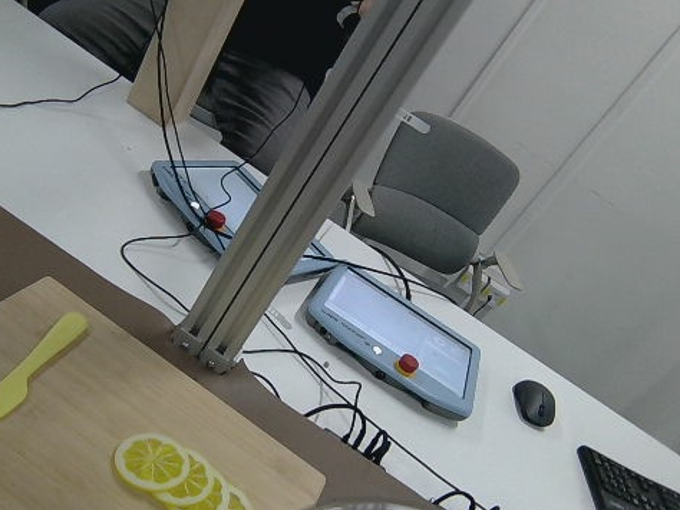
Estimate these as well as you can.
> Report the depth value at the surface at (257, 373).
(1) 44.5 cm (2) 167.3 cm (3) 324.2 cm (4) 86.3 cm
4
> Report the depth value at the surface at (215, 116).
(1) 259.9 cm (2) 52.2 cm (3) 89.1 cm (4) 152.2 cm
4
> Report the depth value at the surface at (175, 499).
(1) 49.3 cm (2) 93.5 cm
1
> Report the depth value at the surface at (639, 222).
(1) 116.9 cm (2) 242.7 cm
2
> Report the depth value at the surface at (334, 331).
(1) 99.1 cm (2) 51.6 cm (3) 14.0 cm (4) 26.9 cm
1
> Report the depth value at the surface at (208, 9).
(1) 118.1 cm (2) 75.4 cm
1
